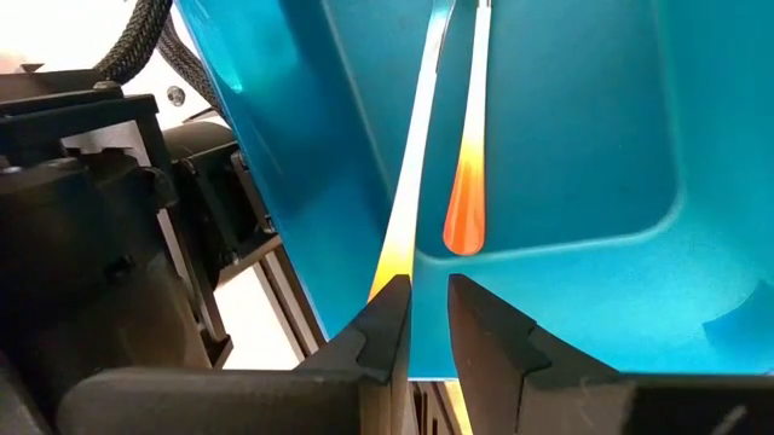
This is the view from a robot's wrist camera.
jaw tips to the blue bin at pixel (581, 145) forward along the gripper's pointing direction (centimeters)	4.7
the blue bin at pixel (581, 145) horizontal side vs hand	right
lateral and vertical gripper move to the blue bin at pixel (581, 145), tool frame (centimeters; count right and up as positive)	(5.9, 3.3)
